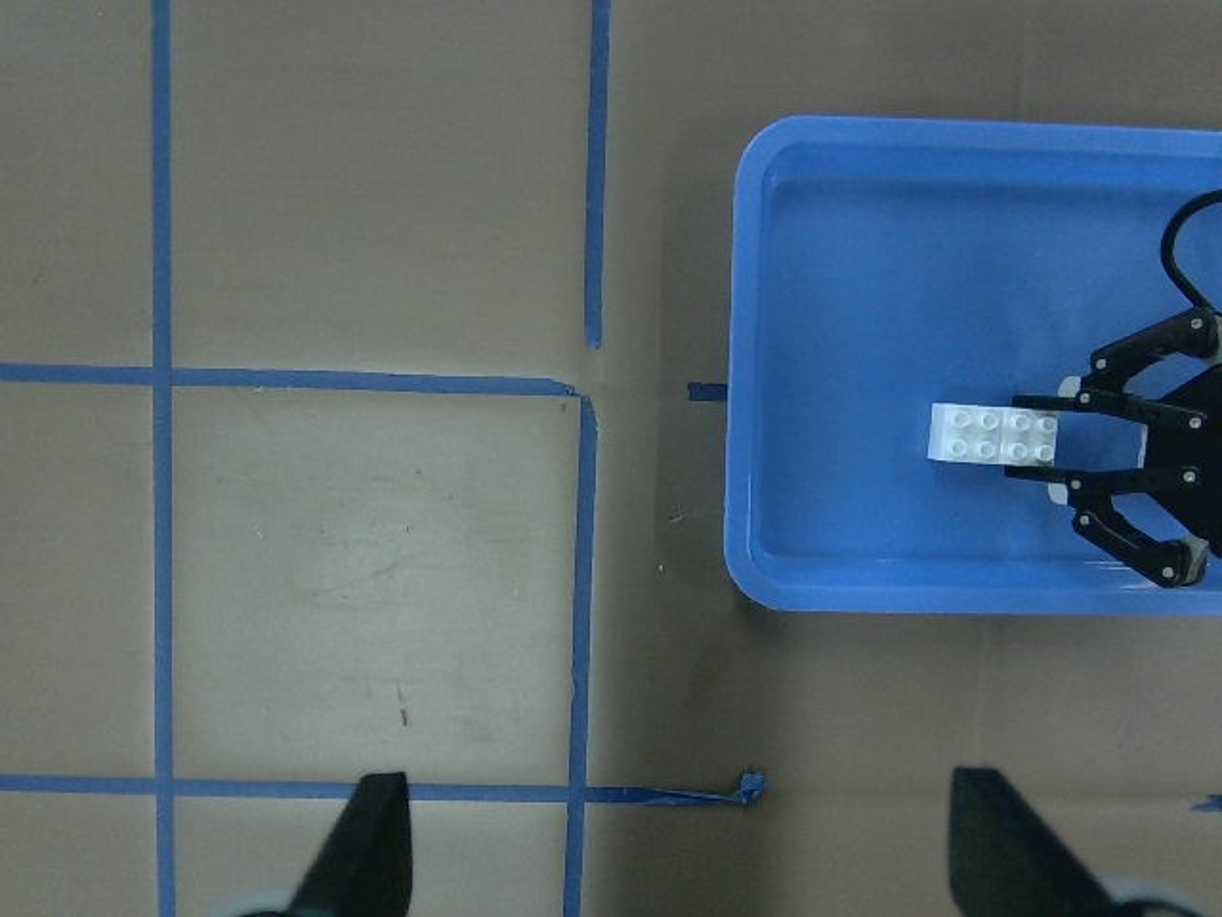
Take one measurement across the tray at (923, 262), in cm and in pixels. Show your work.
True size ≈ 26.4 cm
Opposite edges: (973, 612), (978, 123)
Size in the image = √((978 − 973)² + (612 − 123)²) = 489 px
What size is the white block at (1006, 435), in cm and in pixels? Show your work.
True size ≈ 6.7 cm
Opposite edges: (931, 431), (1055, 439)
Size in the image = √((1055 − 931)² + (439 − 431)²) = 124 px
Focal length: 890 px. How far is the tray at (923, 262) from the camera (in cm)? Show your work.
Distance from the camera = focal length × true size ÷ size in the image = 890 × 26.4 ÷ 489 = 48.0 cm
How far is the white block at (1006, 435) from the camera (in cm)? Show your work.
Distance from the camera = focal length × true size ÷ size in the image = 890 × 6.7 ÷ 124 = 48.1 cm
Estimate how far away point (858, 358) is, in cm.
50.8
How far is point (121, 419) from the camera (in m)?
0.502
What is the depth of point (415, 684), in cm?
51.8
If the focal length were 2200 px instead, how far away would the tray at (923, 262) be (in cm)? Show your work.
Distance from the camera = focal length × true size ÷ size in the image = 2200 × 26.4 ÷ 489 = 118.8 cm
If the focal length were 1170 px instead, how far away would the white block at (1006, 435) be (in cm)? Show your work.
Distance from the camera = focal length × true size ÷ size in the image = 1170 × 6.7 ÷ 124 = 63.2 cm
